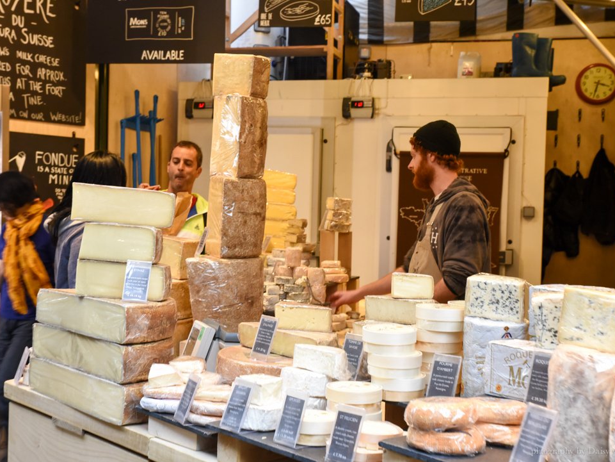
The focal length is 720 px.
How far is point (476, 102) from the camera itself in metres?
6.53

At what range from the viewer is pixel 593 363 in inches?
55.5

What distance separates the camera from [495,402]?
66.5 inches

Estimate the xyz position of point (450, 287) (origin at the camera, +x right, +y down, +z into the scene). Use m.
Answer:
(0.61, 0.24, 3.07)

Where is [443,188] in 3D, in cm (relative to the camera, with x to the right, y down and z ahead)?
(65, -21, 347)

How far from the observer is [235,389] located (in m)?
1.83

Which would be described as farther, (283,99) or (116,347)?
(283,99)

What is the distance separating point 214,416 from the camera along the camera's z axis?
6.26 feet

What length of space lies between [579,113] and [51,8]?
5306 mm

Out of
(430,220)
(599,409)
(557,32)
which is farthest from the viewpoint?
(557,32)

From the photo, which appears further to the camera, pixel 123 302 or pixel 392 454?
pixel 123 302

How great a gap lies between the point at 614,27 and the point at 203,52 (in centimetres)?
458

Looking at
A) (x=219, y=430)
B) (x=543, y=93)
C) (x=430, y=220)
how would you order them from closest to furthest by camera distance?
(x=219, y=430) → (x=430, y=220) → (x=543, y=93)

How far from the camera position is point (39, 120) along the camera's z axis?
5623mm

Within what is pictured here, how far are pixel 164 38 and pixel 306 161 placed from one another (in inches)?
86.1

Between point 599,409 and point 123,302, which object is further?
point 123,302

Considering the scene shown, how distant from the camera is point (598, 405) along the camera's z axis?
140 centimetres

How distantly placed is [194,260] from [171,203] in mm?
484

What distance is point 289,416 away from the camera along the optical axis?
1.71 m

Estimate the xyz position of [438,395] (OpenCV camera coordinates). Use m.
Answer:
(0.34, 0.42, 1.86)

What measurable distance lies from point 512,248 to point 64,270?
4.36 m

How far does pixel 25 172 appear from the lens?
18.2 ft

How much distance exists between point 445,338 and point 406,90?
4962 mm
